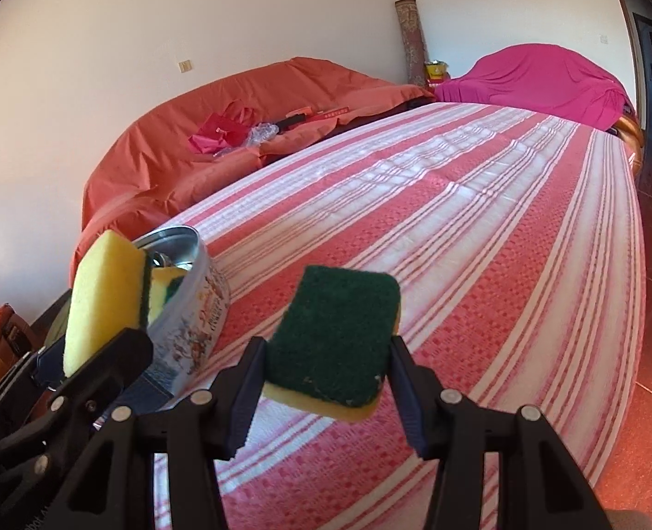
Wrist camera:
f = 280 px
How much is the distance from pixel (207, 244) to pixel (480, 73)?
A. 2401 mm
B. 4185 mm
A.
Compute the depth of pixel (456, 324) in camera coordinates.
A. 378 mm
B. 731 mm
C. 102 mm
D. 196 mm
D.
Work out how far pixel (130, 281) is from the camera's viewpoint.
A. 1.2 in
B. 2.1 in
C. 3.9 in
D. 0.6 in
C.
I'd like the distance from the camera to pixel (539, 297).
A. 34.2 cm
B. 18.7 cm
B.
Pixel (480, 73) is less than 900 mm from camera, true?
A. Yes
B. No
B.
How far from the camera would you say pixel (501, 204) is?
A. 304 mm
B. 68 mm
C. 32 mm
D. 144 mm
A.
